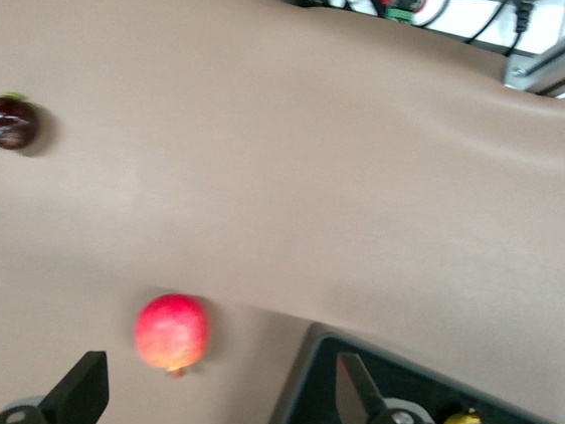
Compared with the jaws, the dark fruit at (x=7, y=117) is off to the left.
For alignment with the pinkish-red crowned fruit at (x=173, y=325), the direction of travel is left.
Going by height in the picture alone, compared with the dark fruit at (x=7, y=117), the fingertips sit lower.
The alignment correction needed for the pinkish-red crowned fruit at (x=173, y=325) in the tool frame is 6 centimeters to the left and 5 centimeters down.
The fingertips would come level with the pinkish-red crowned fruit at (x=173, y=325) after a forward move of 21 centimeters.
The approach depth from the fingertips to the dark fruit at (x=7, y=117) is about 27 centimeters.
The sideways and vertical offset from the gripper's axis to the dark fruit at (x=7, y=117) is 25 centimeters to the left and 16 centimeters up.
